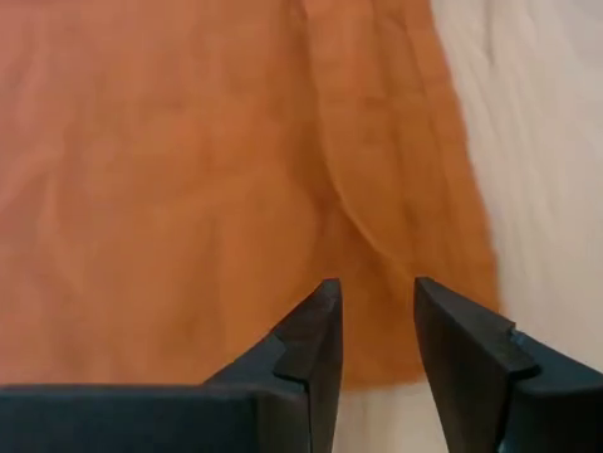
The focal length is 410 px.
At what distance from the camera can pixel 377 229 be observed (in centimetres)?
16.7

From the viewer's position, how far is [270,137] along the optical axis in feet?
0.60

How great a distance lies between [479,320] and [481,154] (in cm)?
11.8

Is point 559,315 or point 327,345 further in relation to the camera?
point 559,315

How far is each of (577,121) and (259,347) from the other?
0.591 ft

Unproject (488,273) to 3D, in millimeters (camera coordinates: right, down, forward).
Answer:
(76, 19, 158)

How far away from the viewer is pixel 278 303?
163 mm

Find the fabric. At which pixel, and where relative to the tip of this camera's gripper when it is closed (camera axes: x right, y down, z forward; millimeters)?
(196, 176), offset (-65, -41, 73)

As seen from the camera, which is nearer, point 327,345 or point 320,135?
point 327,345

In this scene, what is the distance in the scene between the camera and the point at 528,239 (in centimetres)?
16.1

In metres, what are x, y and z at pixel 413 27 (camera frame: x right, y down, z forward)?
(0.054, -0.096, 0.192)

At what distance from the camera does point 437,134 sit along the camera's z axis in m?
0.18

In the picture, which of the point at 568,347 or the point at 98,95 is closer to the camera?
the point at 568,347

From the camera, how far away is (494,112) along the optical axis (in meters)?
0.18

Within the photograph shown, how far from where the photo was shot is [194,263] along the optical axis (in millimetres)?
171

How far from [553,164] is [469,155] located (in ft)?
0.12

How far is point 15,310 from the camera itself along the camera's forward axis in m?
0.17

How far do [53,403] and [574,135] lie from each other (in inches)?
8.02
